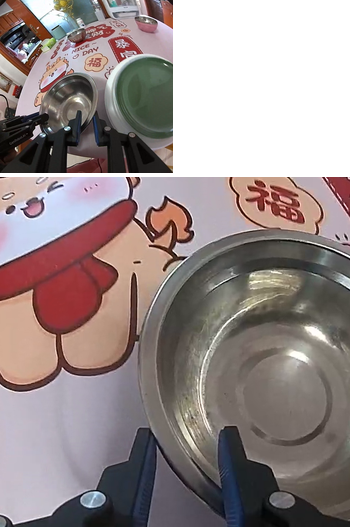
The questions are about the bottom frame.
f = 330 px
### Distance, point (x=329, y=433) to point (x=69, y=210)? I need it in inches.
9.2 in

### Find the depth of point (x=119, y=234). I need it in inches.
8.6 in

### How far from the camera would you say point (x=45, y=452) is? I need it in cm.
16.3 cm

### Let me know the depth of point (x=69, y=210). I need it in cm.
22.6 cm

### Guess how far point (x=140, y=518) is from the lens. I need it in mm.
77 mm

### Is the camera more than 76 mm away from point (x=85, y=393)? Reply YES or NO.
YES

